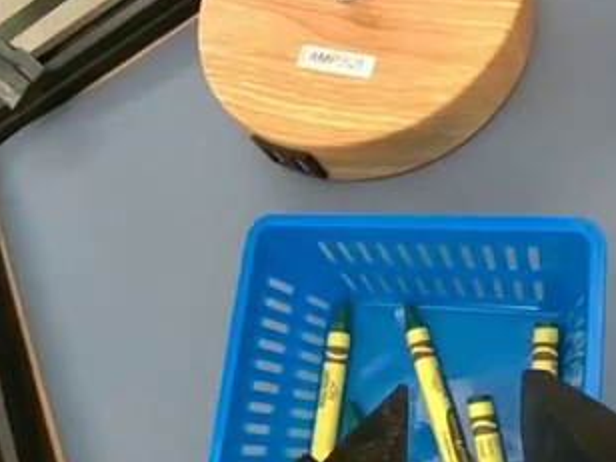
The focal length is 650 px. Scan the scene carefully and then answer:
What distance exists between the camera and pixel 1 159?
361 mm

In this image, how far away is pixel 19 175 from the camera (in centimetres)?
35.2

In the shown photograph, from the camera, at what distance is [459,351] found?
0.232 metres

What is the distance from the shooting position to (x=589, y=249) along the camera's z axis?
0.567 feet

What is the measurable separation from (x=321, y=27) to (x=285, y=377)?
138 mm

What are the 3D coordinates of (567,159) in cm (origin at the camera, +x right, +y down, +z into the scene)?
(9.9, -2.8, 24.1)

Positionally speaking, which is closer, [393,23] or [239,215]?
[393,23]

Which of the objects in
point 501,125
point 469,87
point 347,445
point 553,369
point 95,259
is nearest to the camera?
point 347,445

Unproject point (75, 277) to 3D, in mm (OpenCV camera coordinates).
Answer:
(-108, 22, 317)

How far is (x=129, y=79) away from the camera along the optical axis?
1.125 ft

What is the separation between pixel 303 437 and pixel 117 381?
99 millimetres

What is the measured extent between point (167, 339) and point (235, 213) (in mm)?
62

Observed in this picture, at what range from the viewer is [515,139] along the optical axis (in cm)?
25.2

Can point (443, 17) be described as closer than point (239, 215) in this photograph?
Yes

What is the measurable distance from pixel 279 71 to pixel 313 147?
0.122ft

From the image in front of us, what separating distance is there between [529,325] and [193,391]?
0.140m

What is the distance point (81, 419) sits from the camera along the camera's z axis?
292 mm

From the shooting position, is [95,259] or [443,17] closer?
[443,17]

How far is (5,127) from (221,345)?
0.574 feet

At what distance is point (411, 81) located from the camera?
9.51 inches

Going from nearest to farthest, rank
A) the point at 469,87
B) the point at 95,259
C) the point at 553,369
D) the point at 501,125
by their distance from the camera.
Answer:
the point at 553,369 < the point at 469,87 < the point at 501,125 < the point at 95,259

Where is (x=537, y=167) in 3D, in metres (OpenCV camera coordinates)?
(0.089, -0.025, 0.245)

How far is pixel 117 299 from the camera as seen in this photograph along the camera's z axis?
30.4 centimetres
